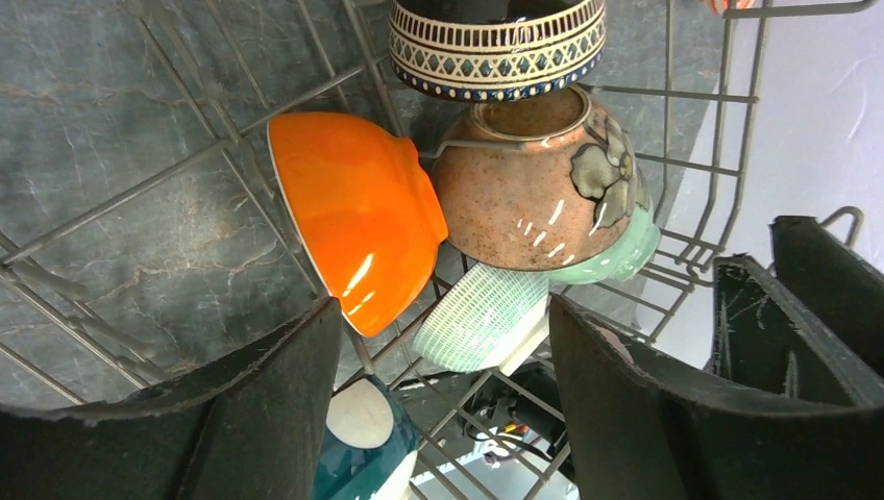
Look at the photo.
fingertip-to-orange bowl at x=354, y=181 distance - 7.0 cm
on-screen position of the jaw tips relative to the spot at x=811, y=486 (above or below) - above
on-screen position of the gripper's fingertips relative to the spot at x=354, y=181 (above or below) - below
